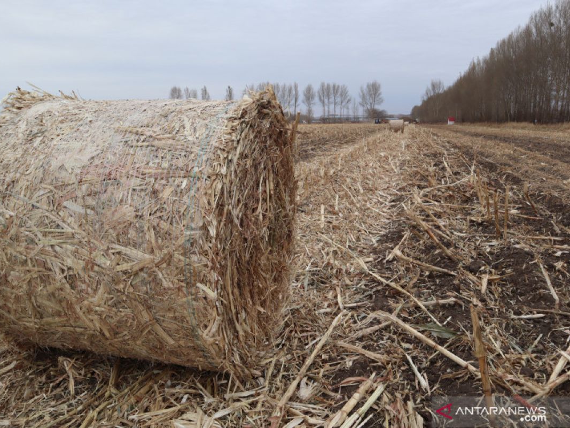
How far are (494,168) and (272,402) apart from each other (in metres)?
9.32

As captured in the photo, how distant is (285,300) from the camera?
3.81 meters

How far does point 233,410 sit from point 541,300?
9.97 ft

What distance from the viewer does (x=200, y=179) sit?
96.8 inches

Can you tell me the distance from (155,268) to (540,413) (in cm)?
258

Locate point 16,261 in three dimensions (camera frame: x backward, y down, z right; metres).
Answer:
(-2.73, 0.33, -1.89)

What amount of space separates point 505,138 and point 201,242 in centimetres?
2347

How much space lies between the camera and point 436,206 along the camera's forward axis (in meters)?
6.47

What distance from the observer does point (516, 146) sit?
15827mm

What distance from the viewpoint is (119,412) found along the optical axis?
2.72 m

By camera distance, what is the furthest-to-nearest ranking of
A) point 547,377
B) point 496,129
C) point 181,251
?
1. point 496,129
2. point 547,377
3. point 181,251

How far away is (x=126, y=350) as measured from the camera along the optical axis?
2.77 metres

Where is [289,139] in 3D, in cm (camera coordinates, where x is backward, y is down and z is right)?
(-369, -71, 4)

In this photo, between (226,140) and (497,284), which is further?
(497,284)

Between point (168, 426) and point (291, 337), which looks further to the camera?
point (291, 337)

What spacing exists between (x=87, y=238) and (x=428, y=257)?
377 centimetres

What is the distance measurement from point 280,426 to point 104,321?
1362 mm

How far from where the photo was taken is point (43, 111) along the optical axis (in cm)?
322

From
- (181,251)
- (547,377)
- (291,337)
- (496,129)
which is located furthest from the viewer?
(496,129)

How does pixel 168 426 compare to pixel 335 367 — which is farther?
pixel 335 367

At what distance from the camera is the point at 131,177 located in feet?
8.50

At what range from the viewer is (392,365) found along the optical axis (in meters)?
3.03

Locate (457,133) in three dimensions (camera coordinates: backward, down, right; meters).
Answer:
(-29.99, -6.24, 13.39)
